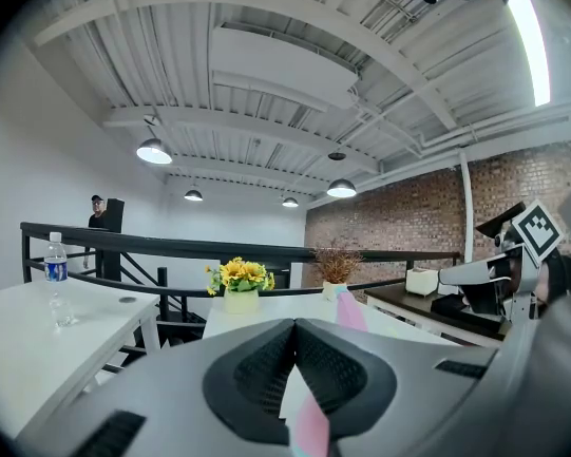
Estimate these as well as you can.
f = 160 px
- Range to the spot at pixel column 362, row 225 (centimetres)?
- Looks like 401.9 centimetres.
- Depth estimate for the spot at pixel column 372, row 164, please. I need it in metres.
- Depth: 3.500 metres.
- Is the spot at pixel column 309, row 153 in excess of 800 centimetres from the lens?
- No
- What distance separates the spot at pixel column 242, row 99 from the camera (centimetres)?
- Close to 215.3 centimetres.
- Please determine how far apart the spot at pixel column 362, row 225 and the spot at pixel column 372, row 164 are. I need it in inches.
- roughly 63.4 inches
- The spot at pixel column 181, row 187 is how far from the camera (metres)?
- About 5.057 metres from the camera.
